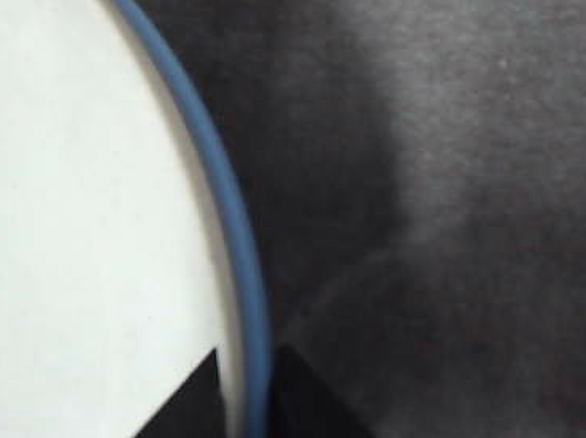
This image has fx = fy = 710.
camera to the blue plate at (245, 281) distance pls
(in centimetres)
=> 11.2 cm
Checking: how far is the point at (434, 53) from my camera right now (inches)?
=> 5.5 in
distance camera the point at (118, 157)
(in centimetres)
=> 14.7 cm
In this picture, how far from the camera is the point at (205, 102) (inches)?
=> 6.3 in
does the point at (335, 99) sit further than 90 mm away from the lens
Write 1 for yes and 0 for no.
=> 1
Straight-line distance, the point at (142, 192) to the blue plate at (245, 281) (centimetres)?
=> 4.3 cm
